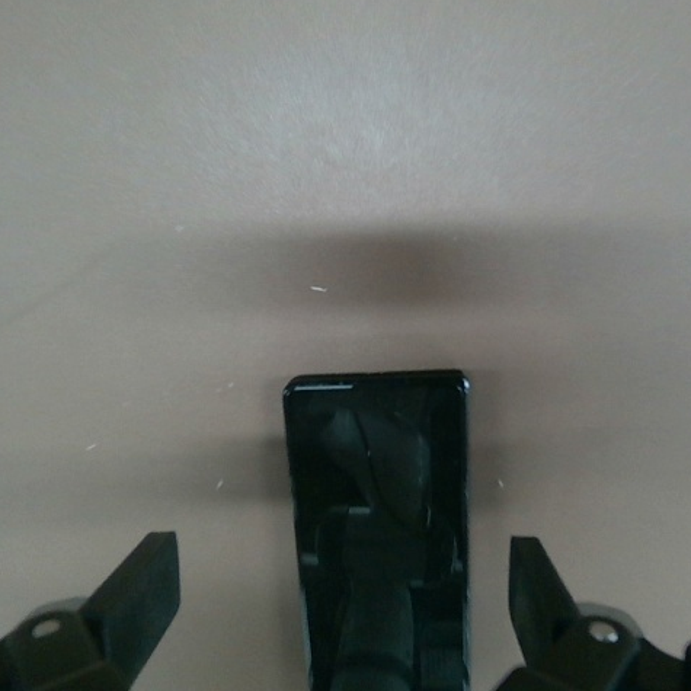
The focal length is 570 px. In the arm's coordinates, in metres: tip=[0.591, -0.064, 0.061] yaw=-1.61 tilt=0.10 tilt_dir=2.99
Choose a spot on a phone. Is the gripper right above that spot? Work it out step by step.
Phone: pixel (380, 533)
Where the gripper would land: (358, 470)
Gap right in the image ≈ 0.009 m
Gap up in the image ≈ -0.027 m
Image right, in the arm's axes = (cos(yaw), sin(yaw)) = (cos(-1.61), sin(-1.61)) = (-0.039, -0.999)
Image up, in the arm's axes = (-sin(yaw), cos(yaw)) = (0.999, -0.039)
Move = gap right * image right + gap up * image up = 0.009 * (-0.039, -0.999) + (-0.027) * (0.999, -0.039) = (-0.027, -0.008) m
Goal = tip + move = (0.591, -0.064) + (-0.027, -0.008) = (0.564, -0.072) m
Distance to move = sqrt((-0.027)^2 + (-0.008)^2) = 0.028 m
Lined up (within 0.02 m)? 0.028 >= 0.02, so no
